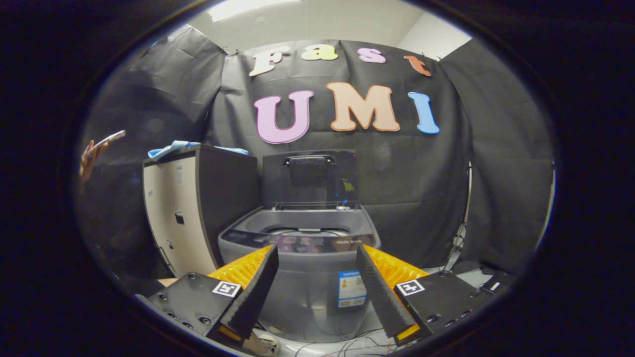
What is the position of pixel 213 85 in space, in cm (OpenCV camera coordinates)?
(-58.0, -61.5, 56.0)

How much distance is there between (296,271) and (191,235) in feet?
0.960

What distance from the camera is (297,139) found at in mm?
706

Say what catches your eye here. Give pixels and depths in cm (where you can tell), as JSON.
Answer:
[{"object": "stand leg", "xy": [459, 243]}, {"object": "grey top-loading washing machine", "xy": [303, 277], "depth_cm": 27.3}, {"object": "light blue cloth", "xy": [171, 148]}, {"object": "tall cabinet", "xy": [181, 212]}]

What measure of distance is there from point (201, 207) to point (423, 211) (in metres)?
0.905

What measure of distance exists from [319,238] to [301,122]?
0.588m

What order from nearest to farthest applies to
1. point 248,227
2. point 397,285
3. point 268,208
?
point 397,285 → point 248,227 → point 268,208

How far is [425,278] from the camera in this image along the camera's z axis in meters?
0.064

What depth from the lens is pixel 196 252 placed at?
306mm

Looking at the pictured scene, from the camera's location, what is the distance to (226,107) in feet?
2.224

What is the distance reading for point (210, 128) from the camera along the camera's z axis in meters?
0.672

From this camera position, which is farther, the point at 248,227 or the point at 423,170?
the point at 423,170

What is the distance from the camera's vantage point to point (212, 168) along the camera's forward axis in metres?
0.333

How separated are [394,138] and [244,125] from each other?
2.439ft

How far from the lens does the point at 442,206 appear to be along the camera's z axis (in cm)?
70.8

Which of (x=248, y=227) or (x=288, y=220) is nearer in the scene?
(x=248, y=227)

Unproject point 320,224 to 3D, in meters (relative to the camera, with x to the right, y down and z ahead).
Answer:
(-0.002, 0.151, 0.523)

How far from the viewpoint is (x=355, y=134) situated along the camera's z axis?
2.258ft
